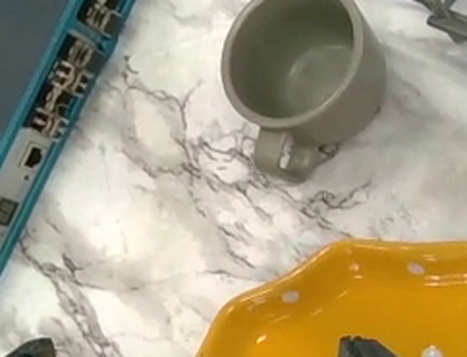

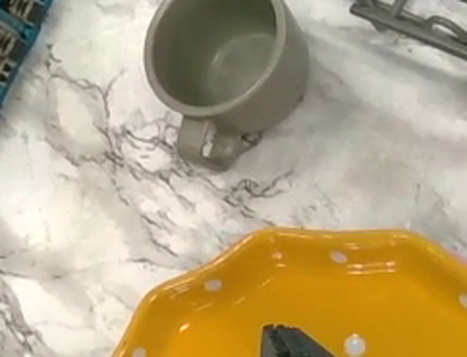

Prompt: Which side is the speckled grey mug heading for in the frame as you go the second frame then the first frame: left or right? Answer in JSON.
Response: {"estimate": "right"}

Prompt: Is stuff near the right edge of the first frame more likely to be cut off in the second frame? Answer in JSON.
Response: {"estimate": "no"}

